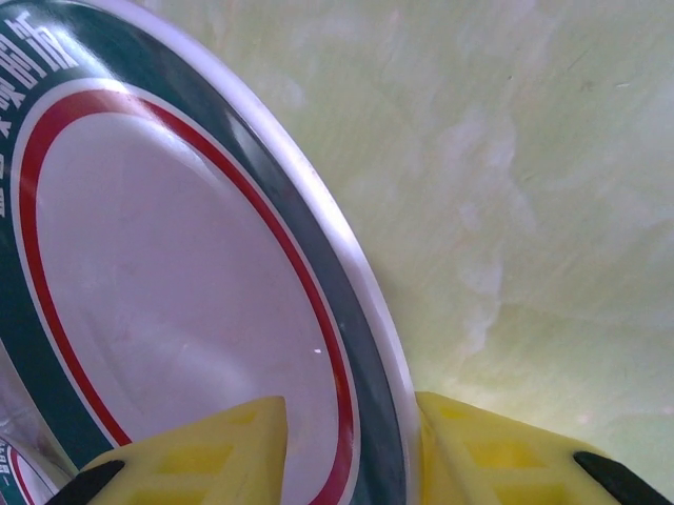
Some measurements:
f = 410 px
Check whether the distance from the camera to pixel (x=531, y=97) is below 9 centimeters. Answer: Yes.
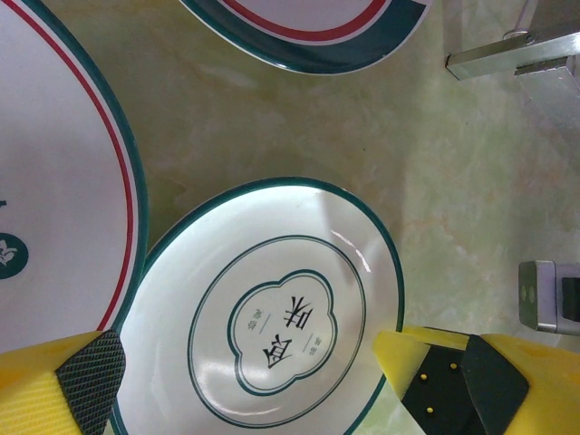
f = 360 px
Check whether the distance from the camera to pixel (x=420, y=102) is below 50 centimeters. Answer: Yes.
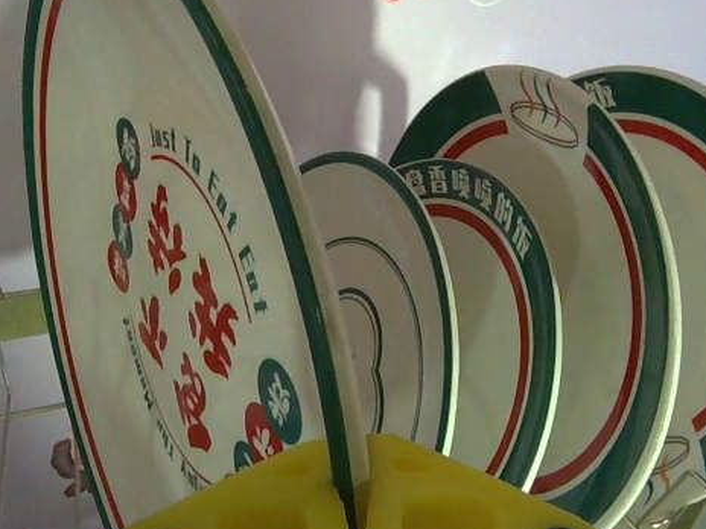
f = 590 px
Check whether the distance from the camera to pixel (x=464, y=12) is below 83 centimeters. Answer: Yes.
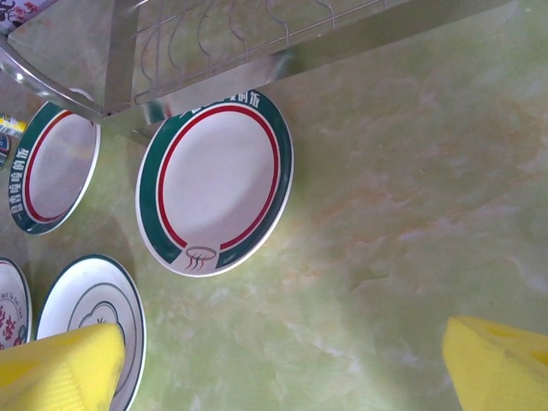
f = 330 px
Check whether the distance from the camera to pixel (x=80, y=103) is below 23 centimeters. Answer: No.
